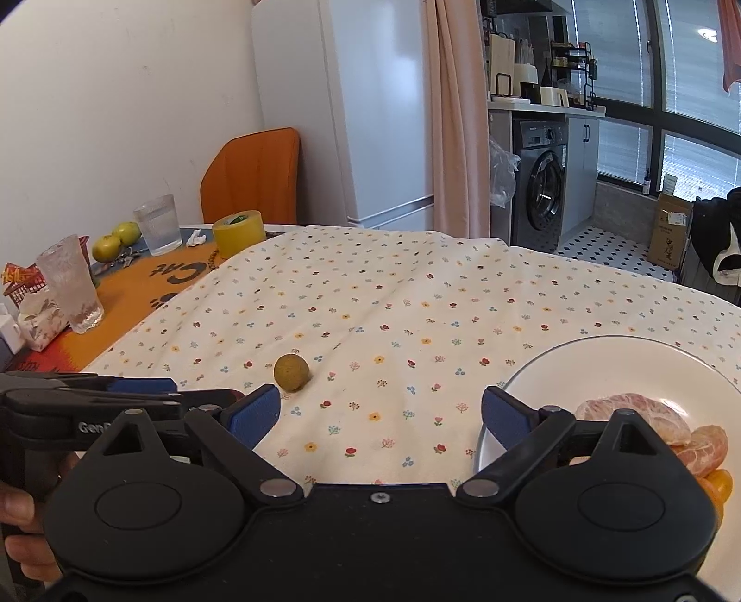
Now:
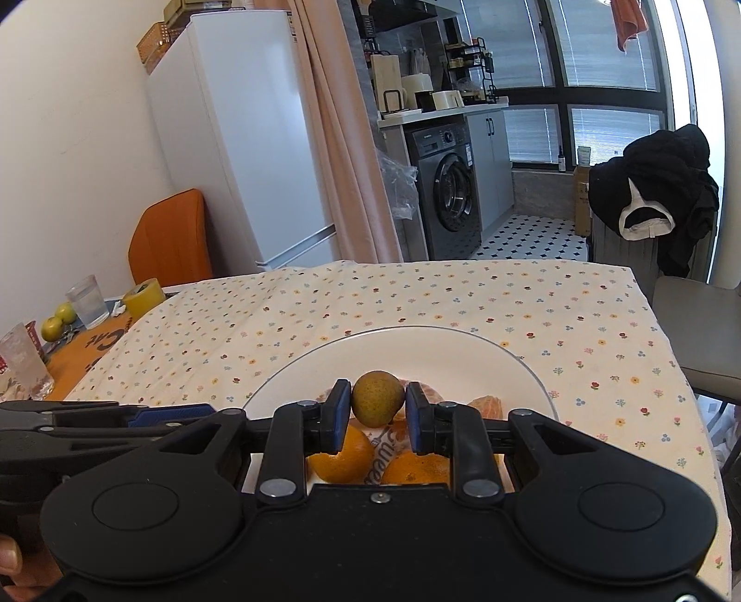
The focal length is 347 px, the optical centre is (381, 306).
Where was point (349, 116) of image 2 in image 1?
[468, 89]
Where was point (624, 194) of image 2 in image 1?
[723, 236]
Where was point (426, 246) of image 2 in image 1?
[510, 237]
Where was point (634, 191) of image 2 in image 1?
[733, 237]
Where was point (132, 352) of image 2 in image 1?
[228, 295]
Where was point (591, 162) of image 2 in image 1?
[675, 193]
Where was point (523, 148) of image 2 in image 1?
[611, 162]
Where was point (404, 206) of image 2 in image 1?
[500, 193]
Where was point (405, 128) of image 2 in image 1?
[514, 115]
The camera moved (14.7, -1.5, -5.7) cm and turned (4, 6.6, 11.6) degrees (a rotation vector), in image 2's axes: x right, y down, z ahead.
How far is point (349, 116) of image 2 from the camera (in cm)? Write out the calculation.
Match in image 1: (468, 89)
Lens distortion: too large to triangulate
Estimated depth ≈ 109.5 cm
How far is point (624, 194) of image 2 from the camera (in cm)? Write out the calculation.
Match in image 1: (723, 236)
Lens distortion: too large to triangulate
Estimated depth ≈ 76.7 cm
